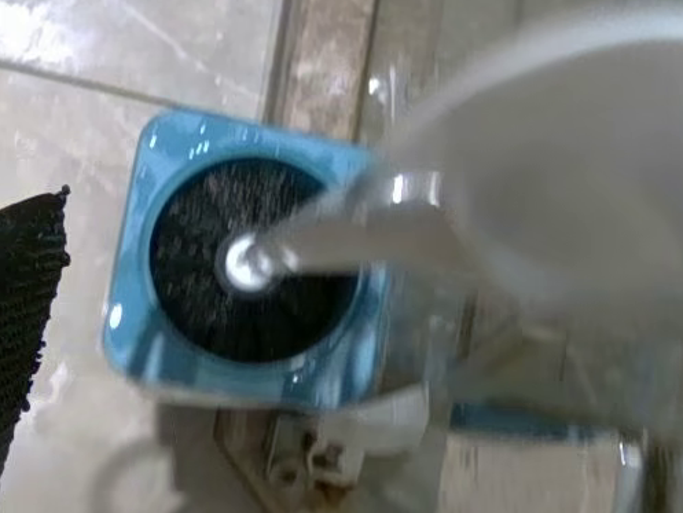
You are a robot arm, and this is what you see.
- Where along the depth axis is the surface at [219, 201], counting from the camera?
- Roughly 33.6 centimetres.
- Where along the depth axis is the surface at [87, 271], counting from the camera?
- Roughly 47.5 centimetres.
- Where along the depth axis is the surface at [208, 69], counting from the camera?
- Roughly 50.8 centimetres.
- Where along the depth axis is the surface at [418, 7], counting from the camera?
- Roughly 48.8 centimetres.
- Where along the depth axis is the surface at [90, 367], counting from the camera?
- Roughly 47.6 centimetres.
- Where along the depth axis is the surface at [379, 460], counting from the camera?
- Roughly 35.7 centimetres.
